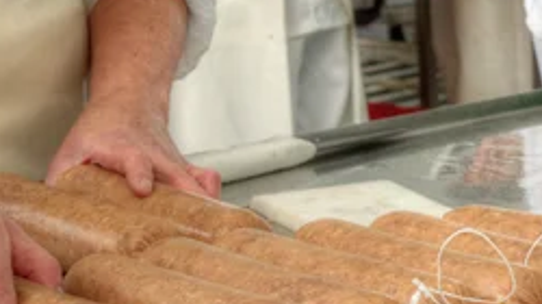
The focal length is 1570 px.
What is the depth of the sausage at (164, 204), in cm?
218.0
